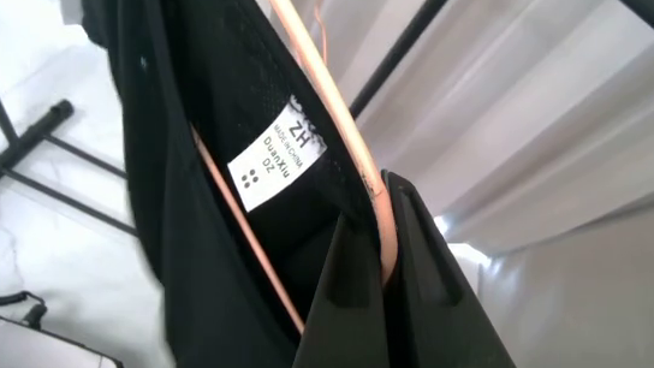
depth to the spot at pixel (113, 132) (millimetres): 1194
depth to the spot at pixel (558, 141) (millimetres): 979
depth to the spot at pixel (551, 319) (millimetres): 1208
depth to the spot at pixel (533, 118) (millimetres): 963
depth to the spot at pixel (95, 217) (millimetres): 1081
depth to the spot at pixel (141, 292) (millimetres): 1048
